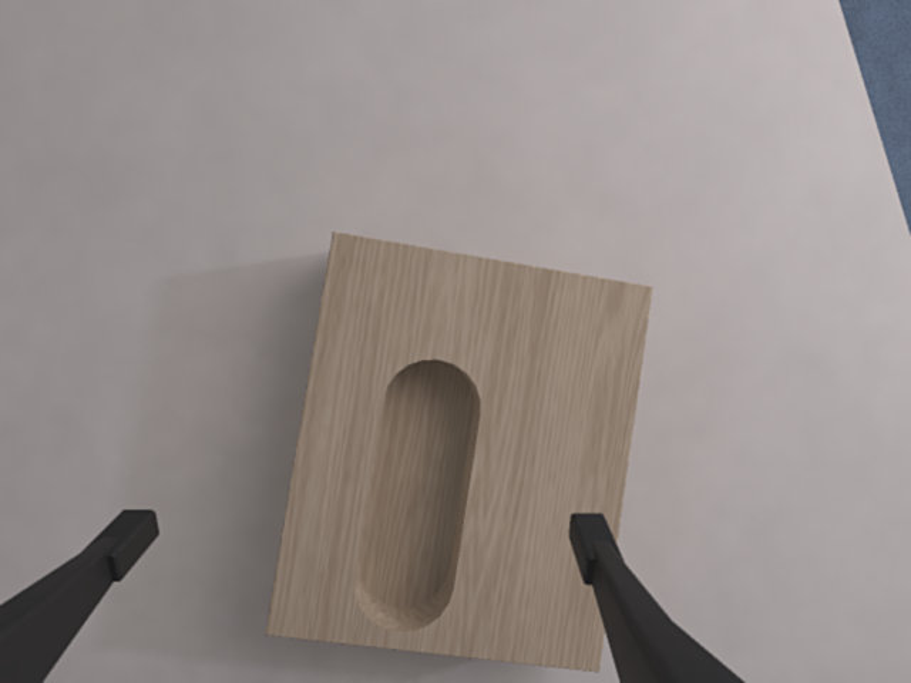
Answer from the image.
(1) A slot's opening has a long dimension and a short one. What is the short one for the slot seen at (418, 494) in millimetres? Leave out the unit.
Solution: 44
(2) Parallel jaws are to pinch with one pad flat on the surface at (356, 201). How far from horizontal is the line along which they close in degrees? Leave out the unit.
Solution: 90
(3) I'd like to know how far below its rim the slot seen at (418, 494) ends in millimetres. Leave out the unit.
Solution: 23
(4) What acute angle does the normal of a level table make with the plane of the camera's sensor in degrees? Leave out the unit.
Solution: 85
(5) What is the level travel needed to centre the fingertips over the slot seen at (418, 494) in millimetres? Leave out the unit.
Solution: 25
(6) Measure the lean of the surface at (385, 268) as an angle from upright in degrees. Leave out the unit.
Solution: 90
